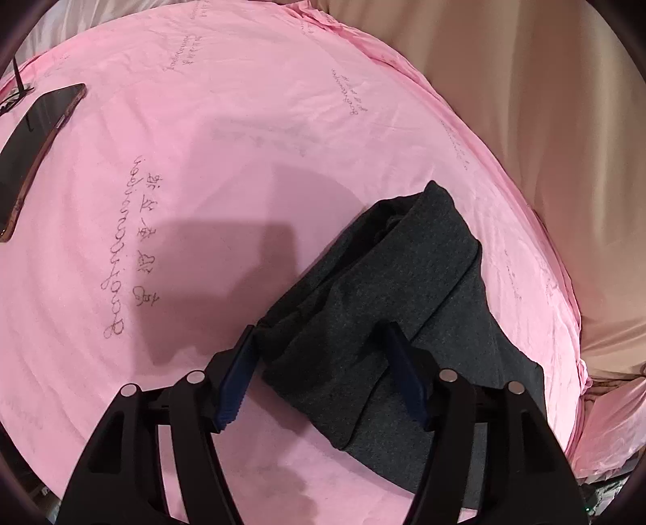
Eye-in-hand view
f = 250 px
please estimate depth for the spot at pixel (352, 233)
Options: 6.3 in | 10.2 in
6.3 in
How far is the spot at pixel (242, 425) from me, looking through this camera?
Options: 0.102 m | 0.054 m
0.102 m
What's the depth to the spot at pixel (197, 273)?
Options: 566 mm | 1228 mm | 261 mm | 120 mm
120 mm
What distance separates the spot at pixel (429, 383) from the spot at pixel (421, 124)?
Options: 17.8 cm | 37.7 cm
37.7 cm
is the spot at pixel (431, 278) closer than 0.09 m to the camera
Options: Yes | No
No
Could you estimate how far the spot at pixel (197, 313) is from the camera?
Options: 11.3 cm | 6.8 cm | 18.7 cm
11.3 cm
